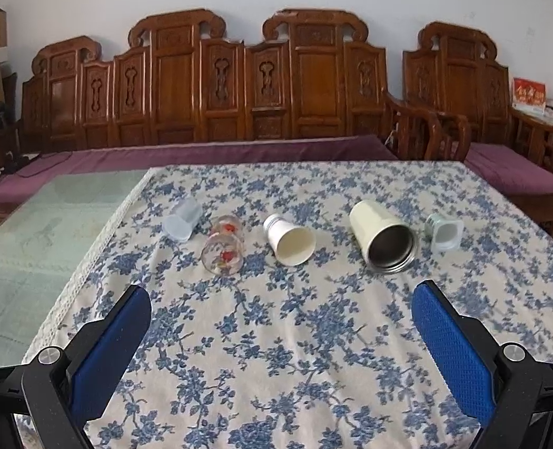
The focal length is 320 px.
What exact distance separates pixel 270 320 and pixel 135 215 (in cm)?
42.5

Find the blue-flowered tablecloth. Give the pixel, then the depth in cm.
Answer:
(283, 336), 41.1 cm

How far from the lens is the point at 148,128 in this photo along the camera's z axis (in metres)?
1.50

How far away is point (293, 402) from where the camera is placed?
0.33 m

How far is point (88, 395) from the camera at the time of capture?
6.7 centimetres

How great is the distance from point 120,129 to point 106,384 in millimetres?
1705

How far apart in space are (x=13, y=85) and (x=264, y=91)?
1.64m

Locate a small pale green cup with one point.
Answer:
[444, 230]

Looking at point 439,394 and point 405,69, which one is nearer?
point 439,394

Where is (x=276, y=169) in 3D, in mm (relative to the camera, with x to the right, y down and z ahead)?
(-1, -152, 891)

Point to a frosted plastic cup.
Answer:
[183, 220]

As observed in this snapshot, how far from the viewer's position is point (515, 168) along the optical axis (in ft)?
3.69

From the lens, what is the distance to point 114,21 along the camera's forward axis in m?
1.32

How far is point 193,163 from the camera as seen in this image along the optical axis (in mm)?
1276

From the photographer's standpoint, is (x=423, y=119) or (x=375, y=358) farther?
(x=423, y=119)

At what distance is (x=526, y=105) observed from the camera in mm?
1404

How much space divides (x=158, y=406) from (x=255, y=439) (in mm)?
115

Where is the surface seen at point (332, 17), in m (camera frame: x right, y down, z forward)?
(0.270, -1.001, 1.324)

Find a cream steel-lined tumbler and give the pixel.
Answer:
(382, 236)

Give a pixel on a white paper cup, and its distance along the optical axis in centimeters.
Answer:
(288, 239), 51.6 centimeters

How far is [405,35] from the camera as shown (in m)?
1.38

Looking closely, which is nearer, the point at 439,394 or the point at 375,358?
the point at 439,394

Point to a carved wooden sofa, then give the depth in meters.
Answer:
(231, 101), 1.478 meters
